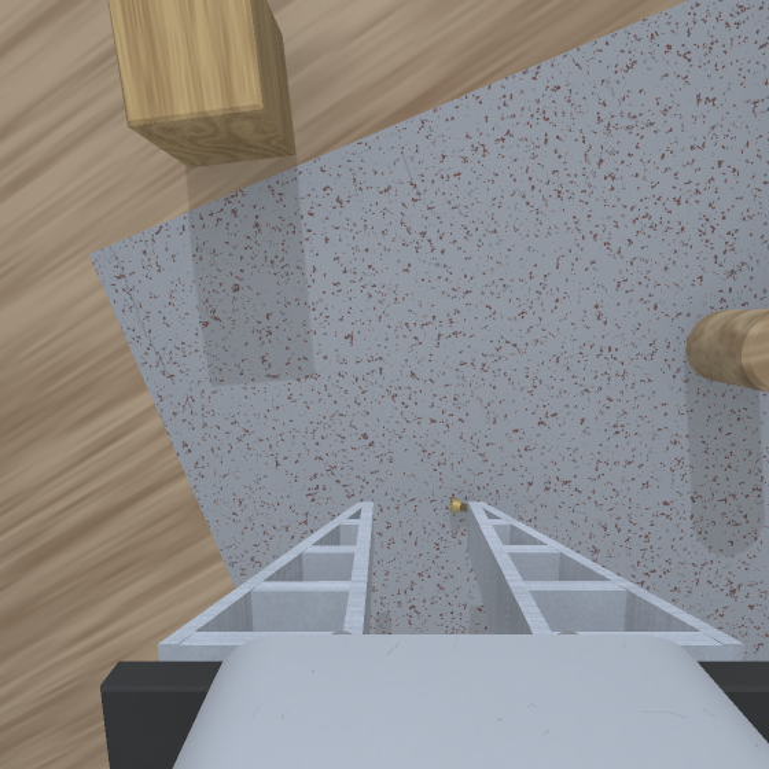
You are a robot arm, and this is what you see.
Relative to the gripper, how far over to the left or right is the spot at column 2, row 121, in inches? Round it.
left 5 in
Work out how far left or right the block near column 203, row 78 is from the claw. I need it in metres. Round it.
left 0.06 m
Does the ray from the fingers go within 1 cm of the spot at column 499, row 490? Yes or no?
no
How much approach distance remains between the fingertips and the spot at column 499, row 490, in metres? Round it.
0.02 m
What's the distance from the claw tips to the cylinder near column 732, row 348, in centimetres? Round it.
10 cm
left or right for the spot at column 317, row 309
left
